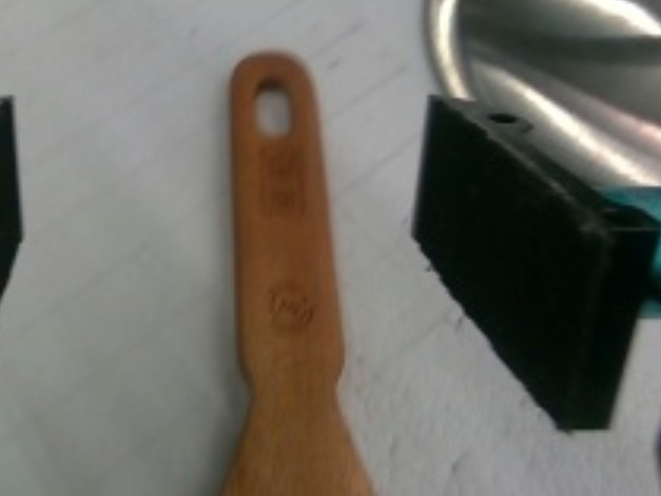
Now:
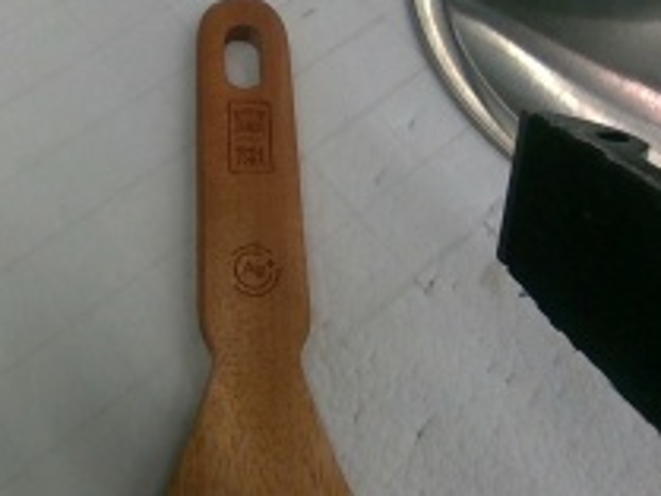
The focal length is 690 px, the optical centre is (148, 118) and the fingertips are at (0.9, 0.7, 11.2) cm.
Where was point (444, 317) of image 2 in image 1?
[473, 353]
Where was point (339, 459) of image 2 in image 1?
[376, 491]
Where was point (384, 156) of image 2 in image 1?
[410, 198]
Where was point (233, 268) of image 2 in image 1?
[269, 306]
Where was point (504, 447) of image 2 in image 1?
[538, 481]
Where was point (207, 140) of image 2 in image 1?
[241, 185]
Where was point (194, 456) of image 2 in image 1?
[236, 485]
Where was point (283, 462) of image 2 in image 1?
[321, 492]
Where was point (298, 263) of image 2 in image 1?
[330, 301]
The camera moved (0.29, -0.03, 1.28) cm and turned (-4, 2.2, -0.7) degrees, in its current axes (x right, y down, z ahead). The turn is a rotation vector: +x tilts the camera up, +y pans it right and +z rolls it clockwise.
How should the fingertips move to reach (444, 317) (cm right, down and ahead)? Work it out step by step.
Match in image 1: (473, 353)
Lens distortion: small
Without the rotation = (473, 353) rotated by (4, -2.2, 0.7) degrees = (432, 301)
Disparity in y = 301 − 317 = -16 px
Pixels from centre = 301 − 118 = 183 px
Depth = (focal length × move down − pixels from centre × move ahead) / disparity = (690 × (-0.03) − 183 × 1.28) / (-16) = (-20.7 − 234.24) / (-16) = -254.94 / (-16) = 15.9 cm
Right of the camera = (x − centre x) × depth / focal length = (444 − 148) × 15.9 / 690 = 6.8 cm
Down from the camera = (y − centre y) × depth / focal length = (317 − 118) × 15.9 / 690 = 4.6 cm
Offset = (right, down, depth) − fingertips = (6.8, 4.6, 15.9) − (0.9, 0.7, 11.2) = (5.9, 3.9, 4.7) cm
Is that point where the fingertips would close? no
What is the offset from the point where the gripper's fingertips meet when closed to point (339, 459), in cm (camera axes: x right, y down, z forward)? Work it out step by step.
Match in image 1: (376, 491)
Lens distortion: small
Without the rotation = (376, 491) rotated by (4, -2.2, 0.7) degrees = (336, 430)
Disparity in y = 430 − 459 = -29 px
Pixels from centre = 430 − 118 = 312 px
Depth = (focal length × move down − pixels from centre × move ahead) / disparity = (690 × (-0.03) − 312 × 1.28) / (-29) = (-20.7 − 399.36) / (-29) = -420.06 / (-29) = 14.5 cm
Right of the camera = (x − centre x) × depth / focal length = (339 − 148) × 14.5 / 690 = 4.0 cm
Down from the camera = (y − centre y) × depth / focal length = (459 − 118) × 14.5 / 690 = 7.2 cm
Offset = (right, down, depth) − fingertips = (4.0, 7.2, 14.5) − (0.9, 0.7, 11.2) = (3.1, 6.5, 3.3) cm
Is that point where the fingertips would close? no
